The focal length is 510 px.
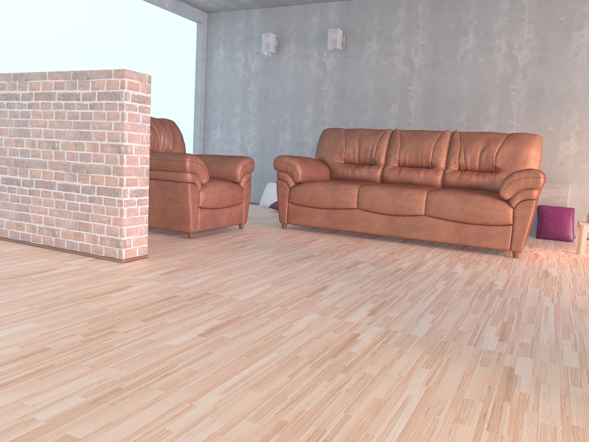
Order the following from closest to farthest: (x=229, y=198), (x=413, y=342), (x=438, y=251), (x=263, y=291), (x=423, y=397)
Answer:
(x=423, y=397)
(x=413, y=342)
(x=263, y=291)
(x=438, y=251)
(x=229, y=198)

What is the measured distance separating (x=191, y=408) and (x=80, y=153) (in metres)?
2.10

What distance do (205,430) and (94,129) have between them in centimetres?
216

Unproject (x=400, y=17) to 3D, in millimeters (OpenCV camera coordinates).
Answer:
(1174, -2250, 5644)

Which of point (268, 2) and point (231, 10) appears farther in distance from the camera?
point (231, 10)

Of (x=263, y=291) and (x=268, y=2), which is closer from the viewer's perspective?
(x=263, y=291)

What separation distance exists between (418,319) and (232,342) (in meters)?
0.82

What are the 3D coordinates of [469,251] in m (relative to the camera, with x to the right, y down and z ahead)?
(1.33, 0.24, 3.90)

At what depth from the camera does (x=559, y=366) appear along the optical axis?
66.7 inches

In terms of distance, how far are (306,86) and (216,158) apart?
229cm

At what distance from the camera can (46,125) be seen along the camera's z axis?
3.04m

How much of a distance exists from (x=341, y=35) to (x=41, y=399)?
5.43 m

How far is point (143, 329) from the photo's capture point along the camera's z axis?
182 centimetres

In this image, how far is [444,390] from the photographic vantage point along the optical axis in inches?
57.7

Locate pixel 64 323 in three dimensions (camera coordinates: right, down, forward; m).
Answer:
(-0.83, 0.37, 1.84)

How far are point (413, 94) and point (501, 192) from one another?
2298 millimetres

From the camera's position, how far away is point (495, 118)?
17.4 ft

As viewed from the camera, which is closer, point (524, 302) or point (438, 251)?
point (524, 302)

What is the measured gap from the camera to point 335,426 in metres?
1.23

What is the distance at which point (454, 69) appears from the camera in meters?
5.44

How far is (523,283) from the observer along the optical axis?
9.55 ft

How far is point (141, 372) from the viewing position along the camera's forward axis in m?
1.47

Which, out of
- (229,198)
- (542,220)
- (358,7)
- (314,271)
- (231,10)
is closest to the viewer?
(314,271)
